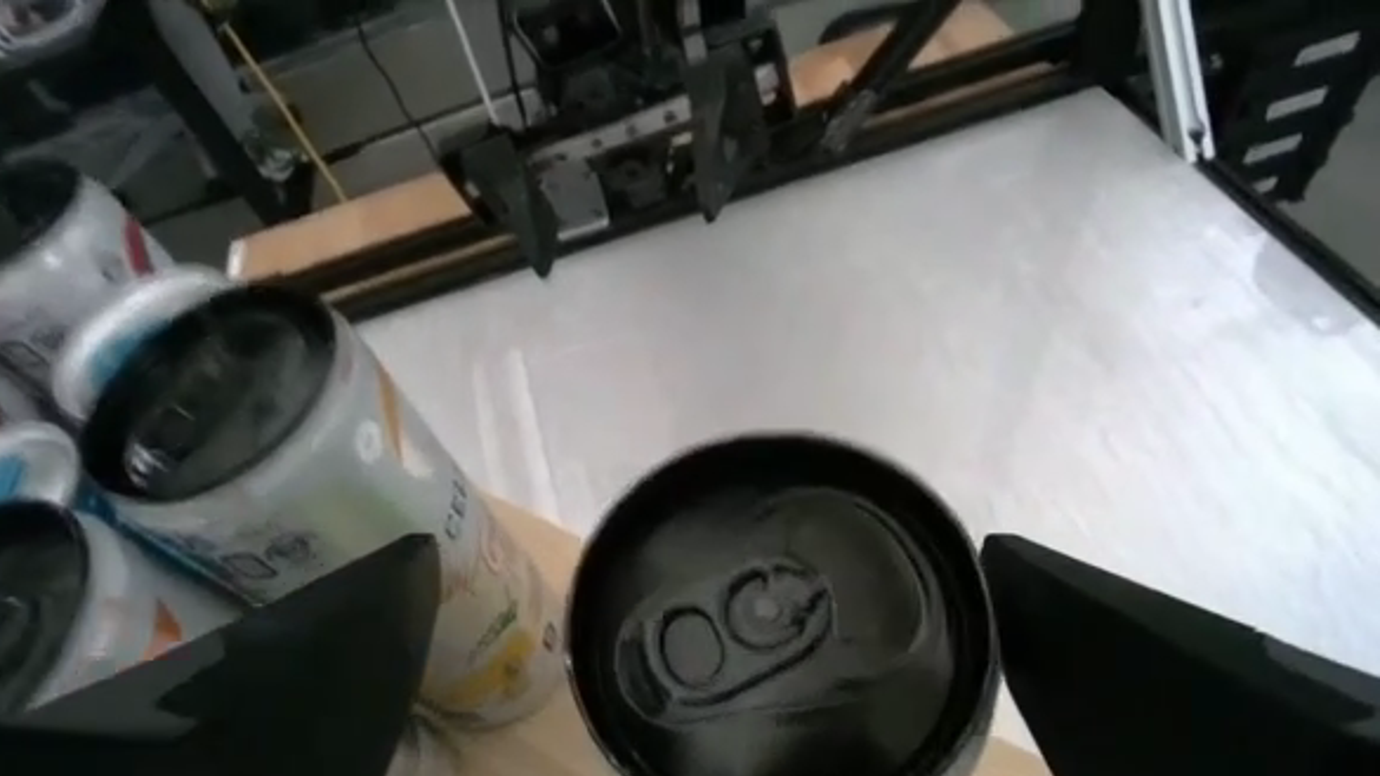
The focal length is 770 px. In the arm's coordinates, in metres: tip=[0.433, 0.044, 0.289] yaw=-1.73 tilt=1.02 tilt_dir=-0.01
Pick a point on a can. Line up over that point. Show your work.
Can: at (779, 635)
Where the gripper would land: (702, 565)
Offset right in the image ~ 0.010 m
Offset up in the image ~ -0.011 m
Image right, in the arm's axes = (cos(yaw), sin(yaw)) = (cos(-1.73), sin(-1.73)) = (-0.159, -0.987)
Image up, in the arm's axes = (-sin(yaw), cos(yaw)) = (0.987, -0.159)
Move = offset right * image right + offset up * image up = 0.010 * (-0.159, -0.987) + (-0.011) * (0.987, -0.159) = (-0.012, -0.008) m
Goal = tip + move = (0.433, 0.044) + (-0.012, -0.008) = (0.421, 0.036) m
Distance to move = sqrt((-0.012)**2 + (-0.008)**2) = 0.014 m
Already lined up (within 0.02 m)? 0.014 < 0.02, so yes
